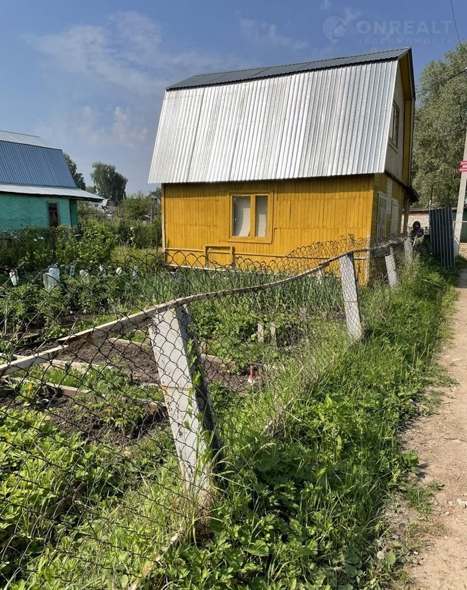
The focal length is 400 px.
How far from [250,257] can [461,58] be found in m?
30.2

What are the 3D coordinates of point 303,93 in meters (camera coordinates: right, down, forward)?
(1.98, -5.74, 11.29)

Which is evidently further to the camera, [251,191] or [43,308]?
[251,191]

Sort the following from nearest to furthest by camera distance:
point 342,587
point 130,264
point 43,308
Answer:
point 342,587, point 43,308, point 130,264

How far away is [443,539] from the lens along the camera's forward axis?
2330 mm

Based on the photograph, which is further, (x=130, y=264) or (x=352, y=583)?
(x=130, y=264)

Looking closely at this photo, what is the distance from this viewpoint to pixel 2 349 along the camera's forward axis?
4621 mm

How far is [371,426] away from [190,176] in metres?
10.6

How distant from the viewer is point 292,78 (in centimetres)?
1148

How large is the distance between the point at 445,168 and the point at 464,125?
3.24 meters

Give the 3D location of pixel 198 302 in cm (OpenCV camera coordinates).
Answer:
(-52, 11, 591)

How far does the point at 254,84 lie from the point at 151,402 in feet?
37.2

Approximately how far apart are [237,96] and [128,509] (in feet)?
40.7

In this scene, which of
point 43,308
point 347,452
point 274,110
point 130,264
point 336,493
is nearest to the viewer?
point 336,493

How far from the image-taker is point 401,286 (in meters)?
7.41

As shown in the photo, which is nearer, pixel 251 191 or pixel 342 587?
pixel 342 587

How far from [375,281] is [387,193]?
7132mm

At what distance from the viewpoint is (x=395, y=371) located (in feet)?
14.0

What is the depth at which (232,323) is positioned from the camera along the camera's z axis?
16.9 feet

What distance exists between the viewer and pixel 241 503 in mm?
2047

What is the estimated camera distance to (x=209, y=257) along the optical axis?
12469 mm

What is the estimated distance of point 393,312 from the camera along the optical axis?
5961mm

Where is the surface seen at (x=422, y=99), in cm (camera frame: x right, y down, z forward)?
(1578, -1632, 3316)
